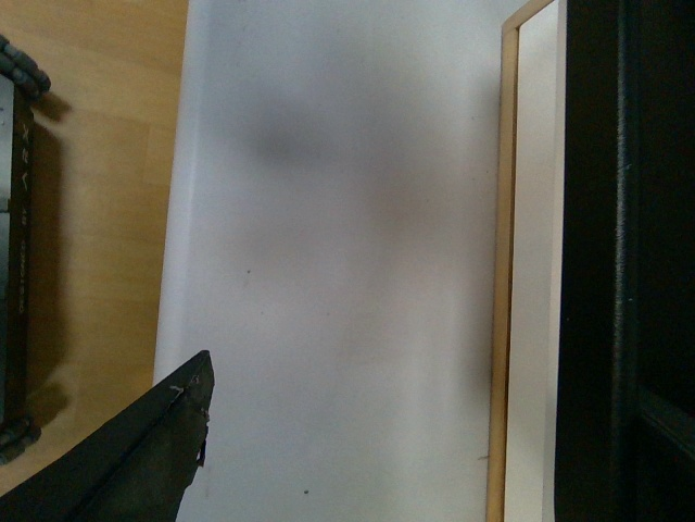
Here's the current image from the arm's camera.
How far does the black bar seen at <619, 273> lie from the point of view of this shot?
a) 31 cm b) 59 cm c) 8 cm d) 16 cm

c

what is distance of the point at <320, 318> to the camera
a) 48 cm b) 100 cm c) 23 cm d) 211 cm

c

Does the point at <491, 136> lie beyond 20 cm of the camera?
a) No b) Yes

b

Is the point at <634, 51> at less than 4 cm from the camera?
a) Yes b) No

b

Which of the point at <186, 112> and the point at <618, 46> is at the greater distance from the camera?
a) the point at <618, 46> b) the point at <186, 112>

b

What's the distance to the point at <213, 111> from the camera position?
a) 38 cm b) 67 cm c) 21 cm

c

